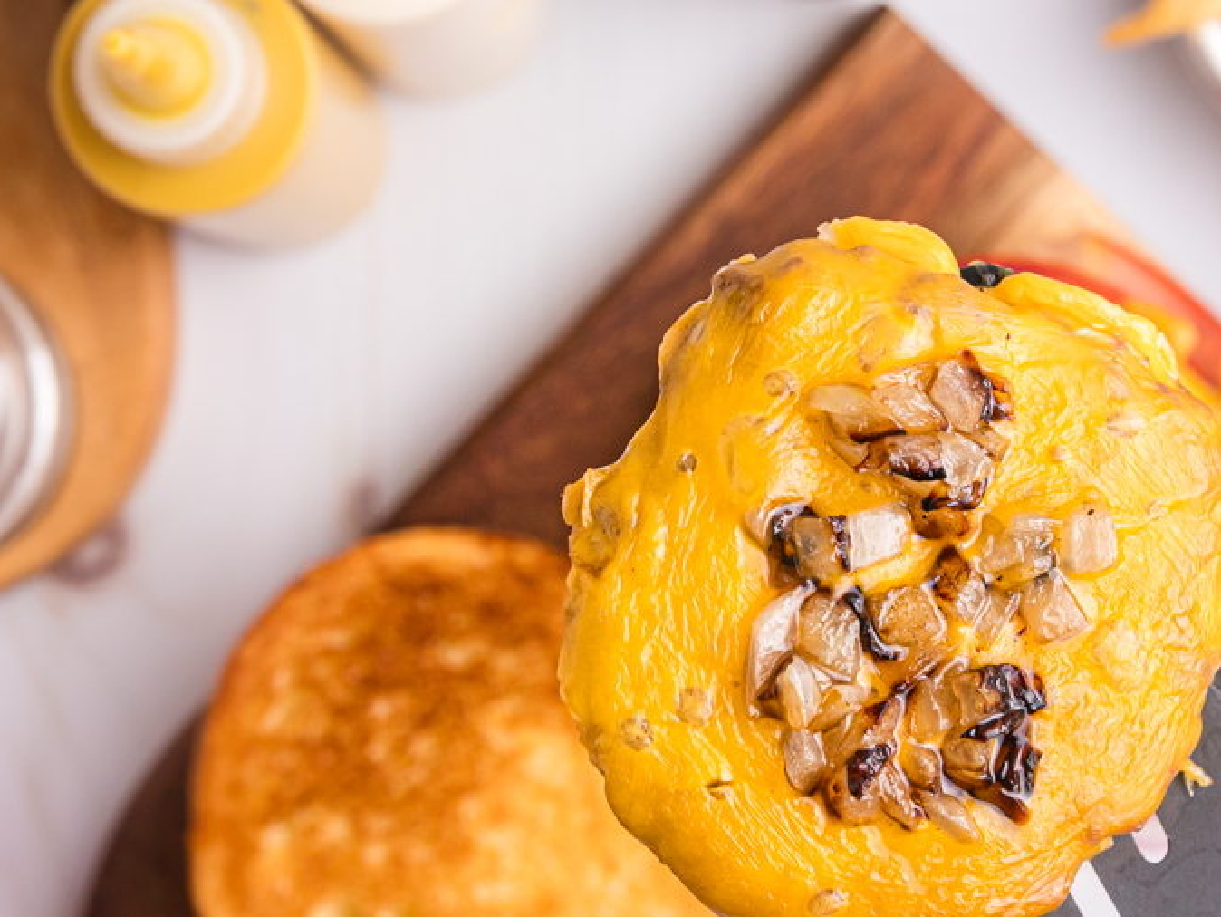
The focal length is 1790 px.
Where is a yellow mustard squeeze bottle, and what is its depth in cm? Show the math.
Pixel: (212, 104)
Edge pixels: (69, 11), (368, 200)
Apparent size = sqrt((368 - 69)**2 + (200 - 11)**2) = 354 px
Real size ~ 6.0 cm
Depth = focal length * real size / apparent size = 1790 * 6.0 / 354 = 30.3 cm
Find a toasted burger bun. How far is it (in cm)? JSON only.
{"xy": [432, 834], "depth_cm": 32.4}
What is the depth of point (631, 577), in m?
0.197
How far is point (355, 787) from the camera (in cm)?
32.7
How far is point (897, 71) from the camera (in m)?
0.347
